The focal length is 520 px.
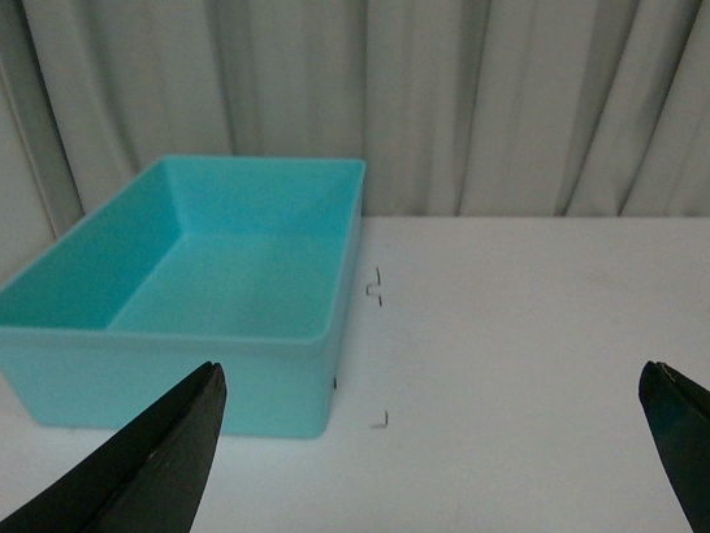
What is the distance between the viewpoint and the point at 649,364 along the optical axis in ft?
0.319

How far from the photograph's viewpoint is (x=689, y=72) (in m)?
0.538

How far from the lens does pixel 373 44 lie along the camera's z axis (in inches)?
20.55

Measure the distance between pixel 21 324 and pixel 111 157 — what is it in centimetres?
26.3

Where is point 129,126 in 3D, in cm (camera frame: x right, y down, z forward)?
(-25.8, -16.0, 59.9)

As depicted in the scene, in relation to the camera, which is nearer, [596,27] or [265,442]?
[265,442]

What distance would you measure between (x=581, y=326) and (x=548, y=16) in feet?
1.046

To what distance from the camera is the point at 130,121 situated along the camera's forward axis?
1.945 feet

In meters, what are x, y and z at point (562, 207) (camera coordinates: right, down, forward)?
(0.263, -0.075, 0.645)

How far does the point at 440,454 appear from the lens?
38.8cm

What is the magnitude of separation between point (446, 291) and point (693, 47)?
1.217 ft

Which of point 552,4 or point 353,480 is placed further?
point 552,4

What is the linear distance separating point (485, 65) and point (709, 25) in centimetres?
22.9

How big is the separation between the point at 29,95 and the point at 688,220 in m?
0.828

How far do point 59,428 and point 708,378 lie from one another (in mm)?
542

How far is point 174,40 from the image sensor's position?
52.7 centimetres

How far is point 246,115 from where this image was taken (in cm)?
59.5

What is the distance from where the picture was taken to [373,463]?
382 millimetres

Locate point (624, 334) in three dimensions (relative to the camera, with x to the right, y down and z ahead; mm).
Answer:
(270, 68, 506)

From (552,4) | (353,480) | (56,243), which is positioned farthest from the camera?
(552,4)

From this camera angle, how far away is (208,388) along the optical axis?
94 millimetres

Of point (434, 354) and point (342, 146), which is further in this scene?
point (342, 146)

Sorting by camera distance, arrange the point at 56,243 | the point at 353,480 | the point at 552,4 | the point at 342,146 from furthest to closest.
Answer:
the point at 342,146 → the point at 552,4 → the point at 56,243 → the point at 353,480
